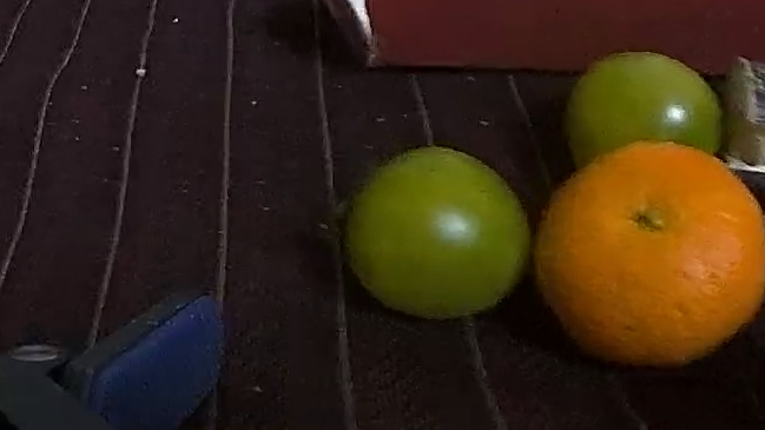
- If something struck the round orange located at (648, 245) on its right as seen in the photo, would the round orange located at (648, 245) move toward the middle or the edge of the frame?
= the middle
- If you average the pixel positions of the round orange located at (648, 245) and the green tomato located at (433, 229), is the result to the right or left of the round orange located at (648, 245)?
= left
